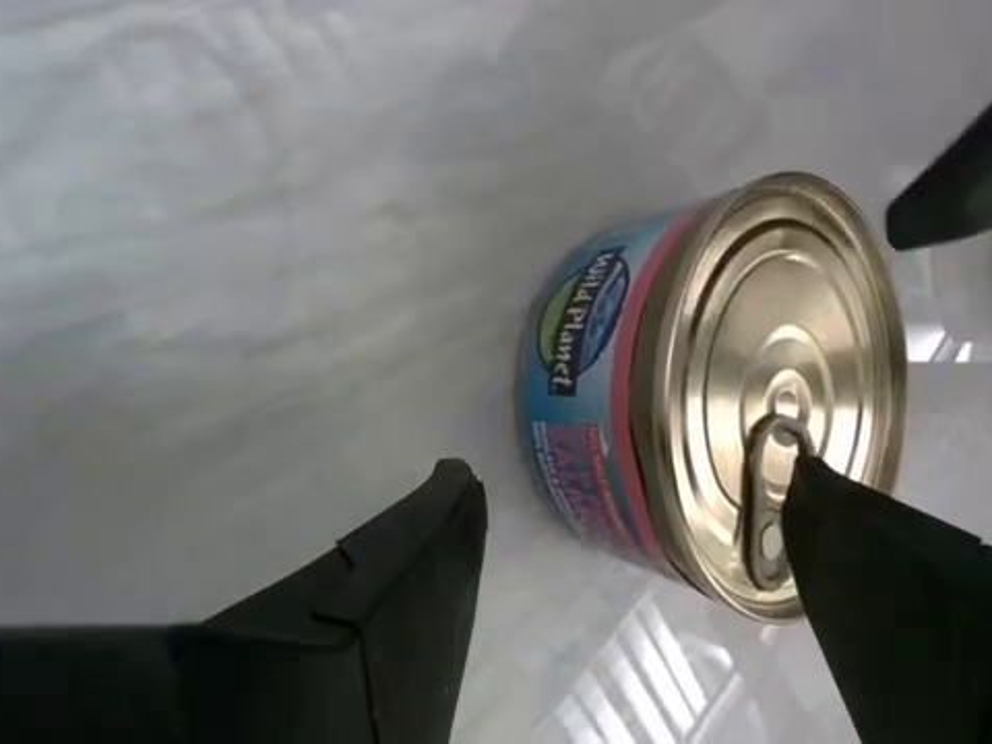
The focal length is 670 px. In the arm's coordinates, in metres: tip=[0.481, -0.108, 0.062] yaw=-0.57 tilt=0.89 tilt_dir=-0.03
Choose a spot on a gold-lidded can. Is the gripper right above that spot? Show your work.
Gold-lidded can: at (732, 329)
Where the gripper would land: (632, 495)
Offset right in the picture ≈ 0.019 m
Offset up in the picture ≈ 0.029 m
Picture right, in the arm's axes = (cos(yaw), sin(yaw)) = (cos(-0.57), sin(-0.57)) = (0.842, -0.540)
Picture up, in the arm's axes = (-sin(yaw), cos(yaw)) = (0.540, 0.842)
Move = offset right × picture right + offset up × picture up = 0.019 × (0.842, -0.540) + 0.029 × (0.540, 0.842) = (0.032, 0.014) m
Goal = tip + move = (0.481, -0.108) + (0.032, 0.014) = (0.513, -0.094) m
Distance to move = √(0.032² + 0.014²) = 0.035 m
Lined up (within 0.02 m)? 0.035 ≥ 0.02, so no
